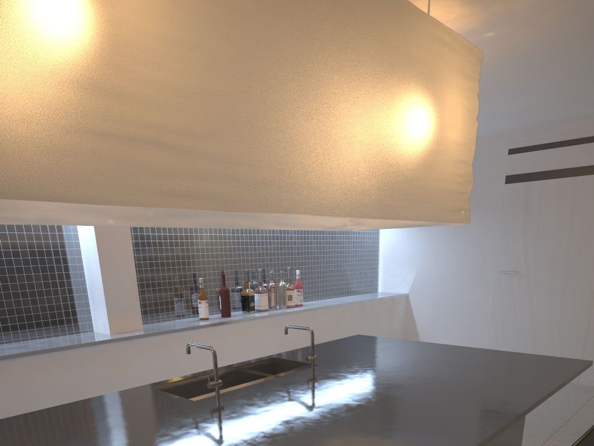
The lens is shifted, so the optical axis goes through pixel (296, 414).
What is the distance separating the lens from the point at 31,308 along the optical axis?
1.62m

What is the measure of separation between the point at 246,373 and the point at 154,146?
84 centimetres

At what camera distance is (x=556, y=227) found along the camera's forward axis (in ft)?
7.74

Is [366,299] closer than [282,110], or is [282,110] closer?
[282,110]

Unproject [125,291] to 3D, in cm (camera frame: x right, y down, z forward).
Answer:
(-62, -45, 172)

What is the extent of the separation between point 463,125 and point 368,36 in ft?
1.47

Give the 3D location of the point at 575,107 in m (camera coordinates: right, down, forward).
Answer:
(1.17, -1.29, 2.00)

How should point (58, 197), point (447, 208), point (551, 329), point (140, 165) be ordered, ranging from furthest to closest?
point (551, 329), point (447, 208), point (140, 165), point (58, 197)

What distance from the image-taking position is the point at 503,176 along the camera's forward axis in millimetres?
2462

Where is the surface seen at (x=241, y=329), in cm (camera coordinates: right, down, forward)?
(-24, -37, 205)

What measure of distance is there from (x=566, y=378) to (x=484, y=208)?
1748 mm

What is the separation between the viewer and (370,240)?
9.67ft

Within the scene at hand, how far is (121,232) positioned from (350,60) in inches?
41.7

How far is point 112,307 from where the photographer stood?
1.70m

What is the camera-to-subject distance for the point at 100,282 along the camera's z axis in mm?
1664

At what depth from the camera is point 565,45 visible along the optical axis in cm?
137

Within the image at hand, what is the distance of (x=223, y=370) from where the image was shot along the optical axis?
1.37 meters

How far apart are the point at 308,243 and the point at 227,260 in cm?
57

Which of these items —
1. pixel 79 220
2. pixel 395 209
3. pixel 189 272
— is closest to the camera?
pixel 79 220

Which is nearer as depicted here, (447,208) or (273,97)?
(273,97)

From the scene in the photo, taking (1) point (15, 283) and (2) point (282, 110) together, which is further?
(1) point (15, 283)

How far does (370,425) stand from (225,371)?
60 centimetres

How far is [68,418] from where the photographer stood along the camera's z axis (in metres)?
0.99
